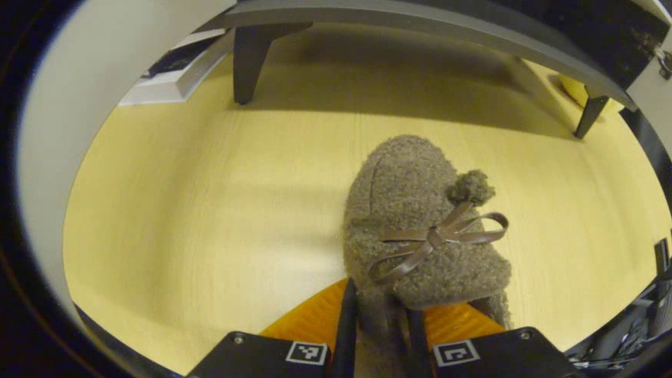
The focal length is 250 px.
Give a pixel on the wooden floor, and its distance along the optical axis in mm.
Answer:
(191, 212), 167 mm

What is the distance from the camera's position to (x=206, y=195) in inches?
6.83

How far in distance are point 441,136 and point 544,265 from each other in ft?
0.52

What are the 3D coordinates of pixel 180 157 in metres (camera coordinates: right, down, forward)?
(-0.143, -0.028, 0.189)

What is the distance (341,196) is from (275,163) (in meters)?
0.06

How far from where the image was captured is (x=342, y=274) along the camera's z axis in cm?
14.7

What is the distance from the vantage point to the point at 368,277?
111 millimetres

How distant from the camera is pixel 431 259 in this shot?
3.77 inches

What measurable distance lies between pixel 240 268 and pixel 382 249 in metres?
0.10

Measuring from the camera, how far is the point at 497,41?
121 mm

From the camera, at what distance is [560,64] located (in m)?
0.12

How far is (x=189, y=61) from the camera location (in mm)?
230

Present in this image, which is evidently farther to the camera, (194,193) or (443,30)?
(194,193)

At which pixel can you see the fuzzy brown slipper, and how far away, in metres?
(421,235), 0.102 metres

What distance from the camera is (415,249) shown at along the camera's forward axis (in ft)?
0.33

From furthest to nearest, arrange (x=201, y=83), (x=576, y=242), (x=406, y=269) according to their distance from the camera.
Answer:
(x=201, y=83)
(x=576, y=242)
(x=406, y=269)

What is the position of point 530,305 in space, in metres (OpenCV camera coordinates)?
(0.138, 0.106, 0.119)
